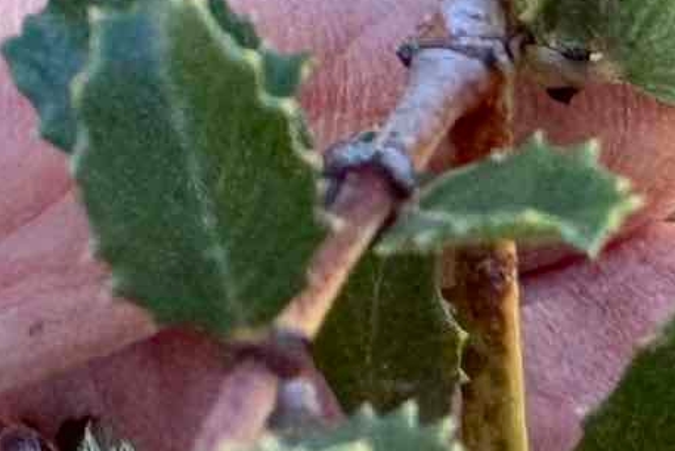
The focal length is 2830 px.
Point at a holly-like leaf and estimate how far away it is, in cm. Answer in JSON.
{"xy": [192, 167], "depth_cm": 11.7}
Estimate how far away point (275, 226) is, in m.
0.116
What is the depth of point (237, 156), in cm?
11.6
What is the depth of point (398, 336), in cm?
13.6
